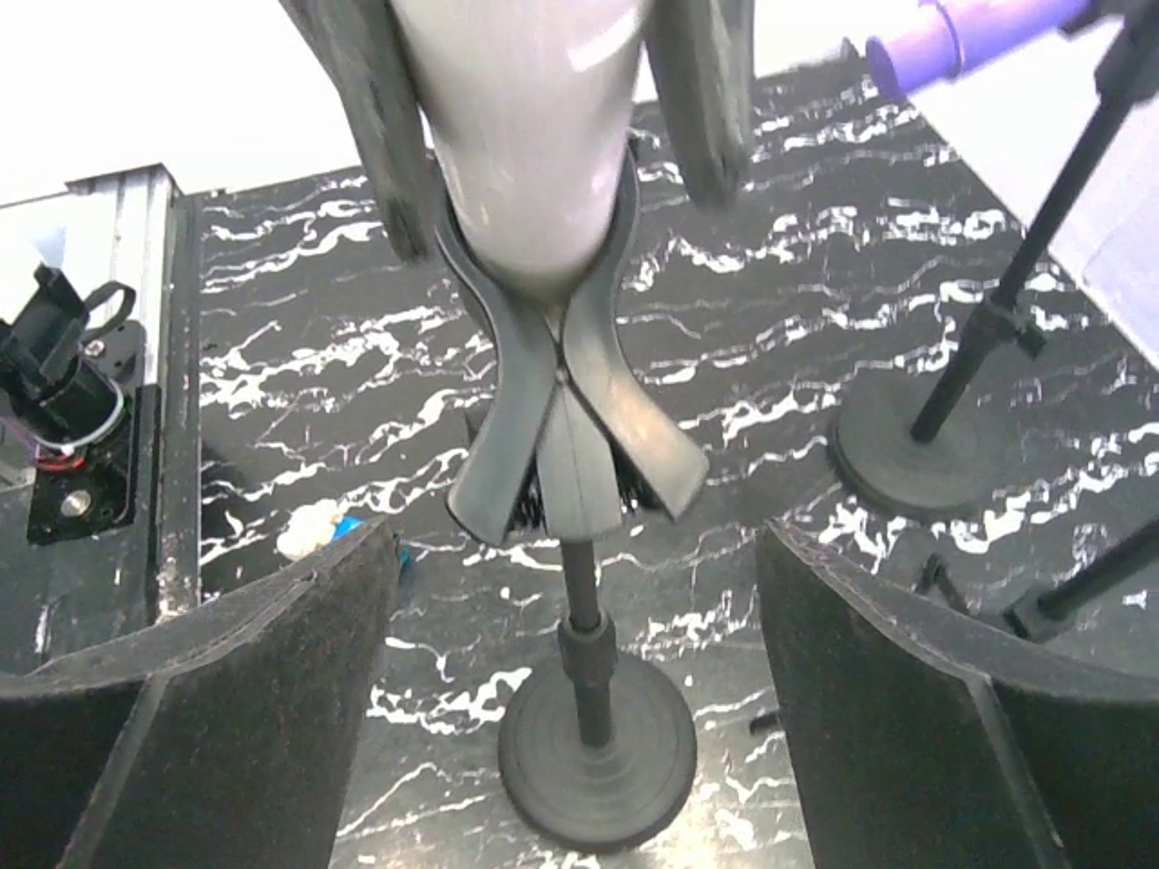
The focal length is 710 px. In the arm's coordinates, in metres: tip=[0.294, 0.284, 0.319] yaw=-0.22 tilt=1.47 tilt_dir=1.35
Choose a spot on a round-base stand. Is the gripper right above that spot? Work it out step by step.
Round-base stand: at (598, 801)
Spot straight below the gripper: (573, 536)
Offset right in the picture ≈ 0.003 m
Offset up in the picture ≈ -0.012 m
Picture right, in the arm's axes = (cos(yaw), sin(yaw)) = (cos(-0.22), sin(-0.22)) = (0.976, -0.218)
Picture up, in the arm's axes = (-sin(yaw), cos(yaw)) = (0.218, 0.976)
Move = offset right * picture right + offset up * picture up = 0.003 * (0.976, -0.218) + (-0.012) * (0.218, 0.976) = (0.000, -0.012) m
New position = tip + move = (0.294, 0.284) + (0.000, -0.012) = (0.294, 0.272) m
Distance to move = sqrt(0.000^2 + (-0.012)^2) = 0.012 m
Lined up (within 0.02 m)? 0.012 < 0.02, so yes
